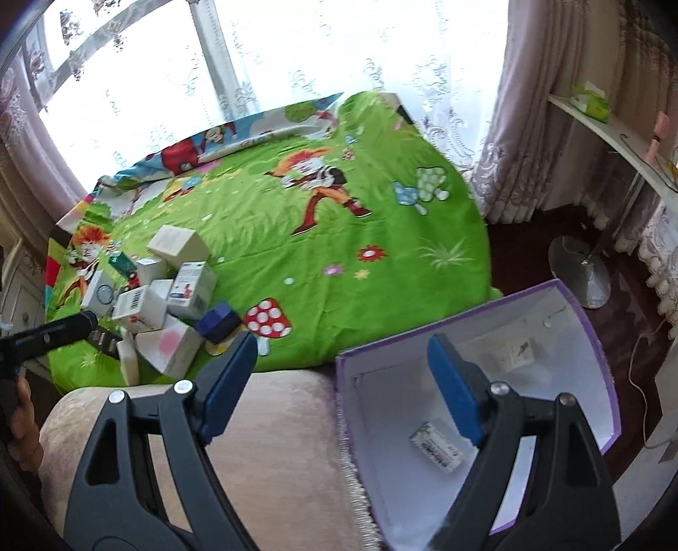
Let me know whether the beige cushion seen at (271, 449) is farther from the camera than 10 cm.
yes
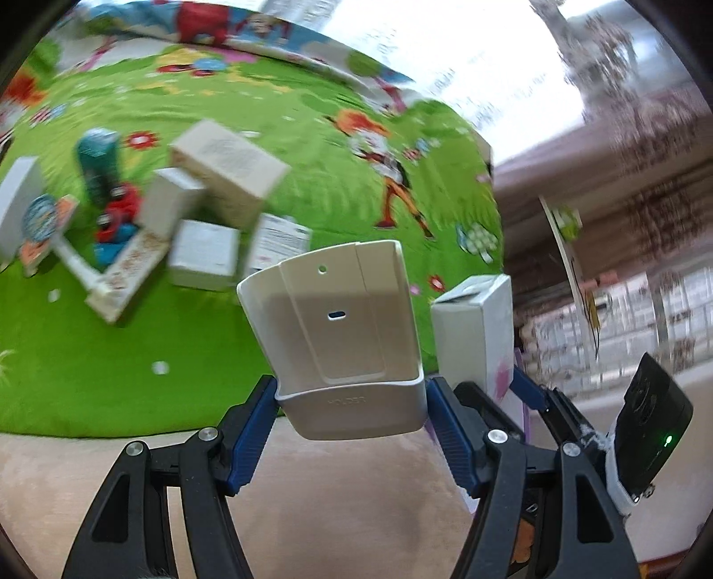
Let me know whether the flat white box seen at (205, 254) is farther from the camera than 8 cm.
yes
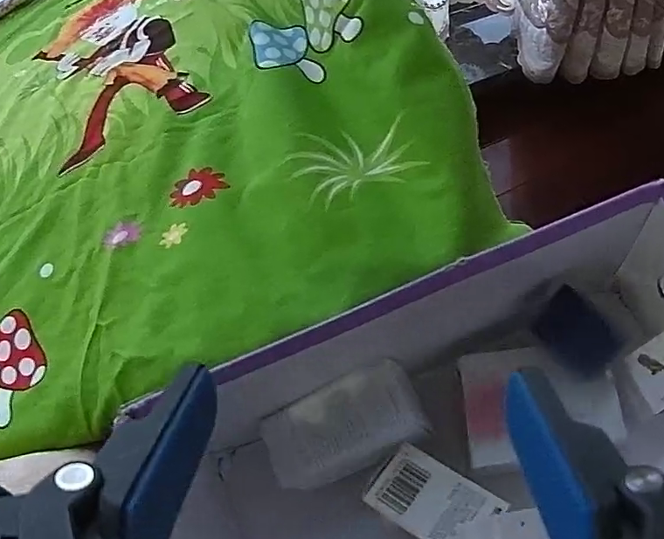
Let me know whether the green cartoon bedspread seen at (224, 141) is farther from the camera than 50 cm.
no
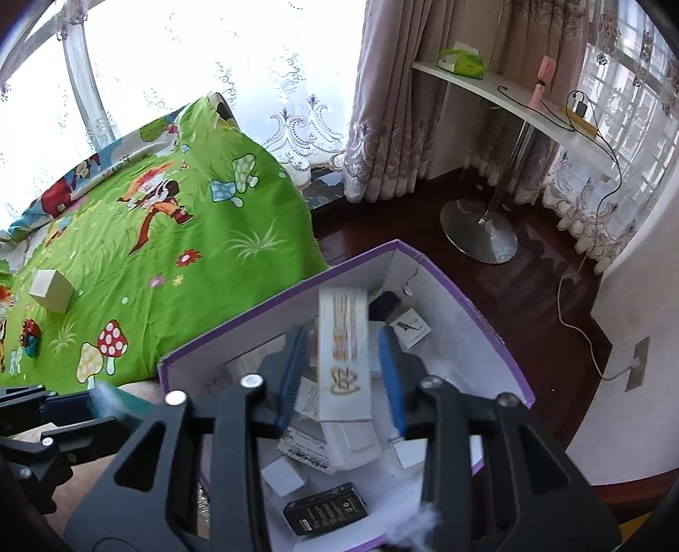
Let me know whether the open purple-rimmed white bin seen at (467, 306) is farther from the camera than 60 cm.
no
